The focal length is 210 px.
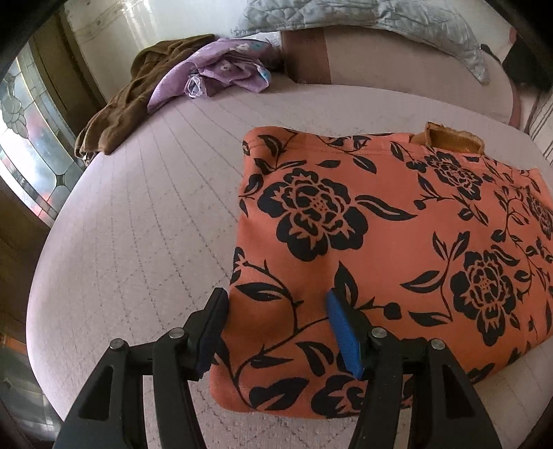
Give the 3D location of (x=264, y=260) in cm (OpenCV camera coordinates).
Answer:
(-0.6, 1.5, 12.5)

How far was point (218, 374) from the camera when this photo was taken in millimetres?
94

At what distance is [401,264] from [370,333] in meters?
0.065

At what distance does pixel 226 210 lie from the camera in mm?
193

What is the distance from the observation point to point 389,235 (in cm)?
12.8

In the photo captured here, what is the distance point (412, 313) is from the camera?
0.099 metres

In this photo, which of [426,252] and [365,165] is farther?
[365,165]

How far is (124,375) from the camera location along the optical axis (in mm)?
47

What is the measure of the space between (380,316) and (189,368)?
3.92 inches

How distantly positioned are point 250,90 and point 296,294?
0.395 meters

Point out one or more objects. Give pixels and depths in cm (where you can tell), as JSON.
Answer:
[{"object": "purple garment", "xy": [221, 65], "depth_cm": 30.0}, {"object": "brown garment", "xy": [138, 93], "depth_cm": 34.3}, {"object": "pale bed cover", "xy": [138, 225], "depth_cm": 20.6}, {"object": "grey quilted pillow", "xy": [363, 17]}, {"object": "window", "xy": [24, 145]}]

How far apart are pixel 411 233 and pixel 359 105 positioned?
0.277 m

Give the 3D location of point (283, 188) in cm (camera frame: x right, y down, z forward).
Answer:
(0.6, -3.5, 15.1)

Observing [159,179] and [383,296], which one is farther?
[159,179]

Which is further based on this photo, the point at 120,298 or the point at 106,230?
the point at 106,230

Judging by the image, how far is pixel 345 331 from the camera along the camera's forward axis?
82 mm

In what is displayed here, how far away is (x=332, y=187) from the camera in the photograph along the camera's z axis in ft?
0.500

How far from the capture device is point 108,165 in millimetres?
315
